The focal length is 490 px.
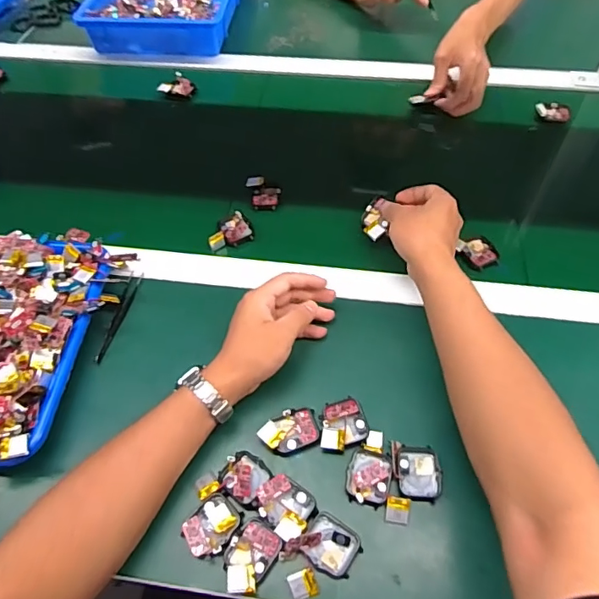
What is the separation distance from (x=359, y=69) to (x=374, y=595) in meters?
0.748

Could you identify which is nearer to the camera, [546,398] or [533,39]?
[546,398]

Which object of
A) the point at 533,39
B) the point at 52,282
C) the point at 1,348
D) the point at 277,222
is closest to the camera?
the point at 1,348

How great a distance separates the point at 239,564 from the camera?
1.289 feet

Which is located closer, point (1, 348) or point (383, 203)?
point (1, 348)

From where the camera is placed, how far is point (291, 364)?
0.502 metres

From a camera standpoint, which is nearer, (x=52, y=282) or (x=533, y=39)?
(x=52, y=282)

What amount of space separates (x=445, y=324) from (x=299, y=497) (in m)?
0.196

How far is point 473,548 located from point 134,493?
0.281m

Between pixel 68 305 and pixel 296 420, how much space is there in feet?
0.855

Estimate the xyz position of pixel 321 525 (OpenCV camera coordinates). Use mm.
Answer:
(18, 190, 408)

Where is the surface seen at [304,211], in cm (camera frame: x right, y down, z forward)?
(0.6, -10.8, 60.3)

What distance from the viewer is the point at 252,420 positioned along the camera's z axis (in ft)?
1.531

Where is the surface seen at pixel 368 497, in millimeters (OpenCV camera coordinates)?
(59, 171, 420)

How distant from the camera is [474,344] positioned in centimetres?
40.2

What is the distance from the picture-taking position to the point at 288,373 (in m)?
0.497

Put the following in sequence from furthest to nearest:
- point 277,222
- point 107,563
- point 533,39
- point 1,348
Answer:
1. point 533,39
2. point 277,222
3. point 1,348
4. point 107,563

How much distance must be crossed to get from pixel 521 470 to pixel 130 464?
29.2cm

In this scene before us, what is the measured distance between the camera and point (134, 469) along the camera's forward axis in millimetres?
390

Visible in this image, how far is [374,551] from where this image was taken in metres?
0.404

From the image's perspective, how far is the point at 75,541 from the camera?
359 millimetres

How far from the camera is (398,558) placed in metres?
0.400

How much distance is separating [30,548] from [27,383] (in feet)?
0.481
